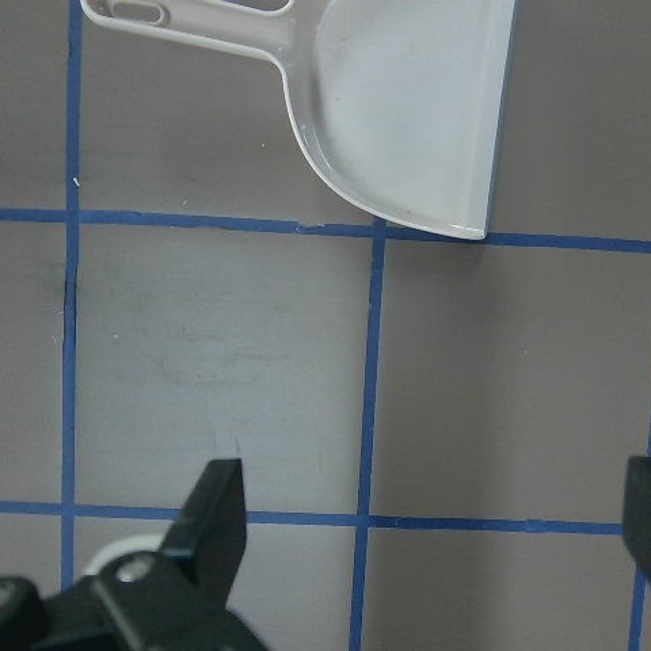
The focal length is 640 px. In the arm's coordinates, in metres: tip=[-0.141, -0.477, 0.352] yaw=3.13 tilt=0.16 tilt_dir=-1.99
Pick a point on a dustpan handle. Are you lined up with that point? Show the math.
Dustpan handle: pixel (224, 26)
Where the gripper would land: (385, 345)
Gap right in the image: about -0.106 m
Gap up in the image: about 0.218 m
Image right, in the arm's axes = (cos(yaw), sin(yaw)) = (cos(3.13), sin(3.13)) = (-1.000, 0.012)
Image up, in the arm's axes = (-sin(yaw), cos(yaw)) = (-0.012, -1.000)
Move = gap right * image right + gap up * image up = -0.106 * (-1.000, 0.012) + 0.218 * (-0.012, -1.000) = (0.103, -0.219) m
Goal = tip + move = (-0.141, -0.477) + (0.103, -0.219) = (-0.038, -0.696) m
Distance to move = sqrt(0.103^2 + (-0.219)^2) = 0.242 m
Lined up (within 0.02 m)? 0.242 >= 0.02, so no
